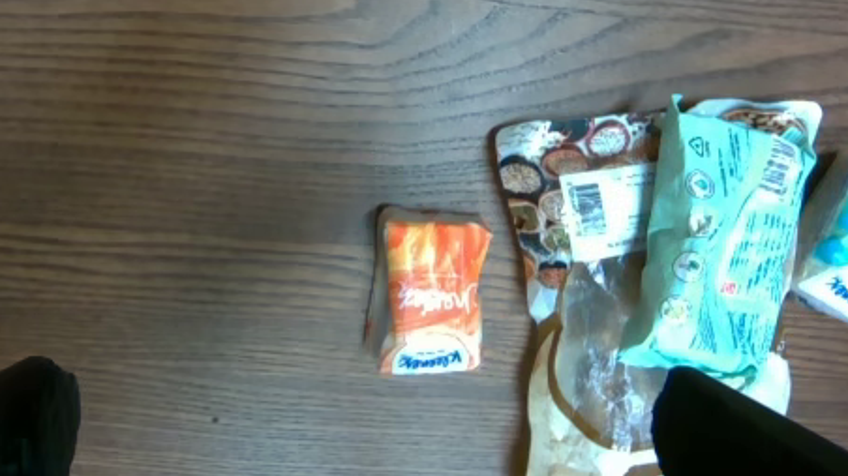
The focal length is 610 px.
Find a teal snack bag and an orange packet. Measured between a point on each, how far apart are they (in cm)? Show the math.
Teal snack bag: pixel (736, 150), depth ≈ 26.3 cm
Orange packet: pixel (423, 313), depth ≈ 27.5 cm
Offset across the image ≈ 15.3 cm
Depth offset = 27.5 − 26.3 = 1.2 cm
Total distance = √(offset across the image² + depth offset²) = √(15.3² + 1.2²) = 15.3 cm
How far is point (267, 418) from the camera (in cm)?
31.2
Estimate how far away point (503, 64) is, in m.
0.294
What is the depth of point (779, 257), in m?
0.270
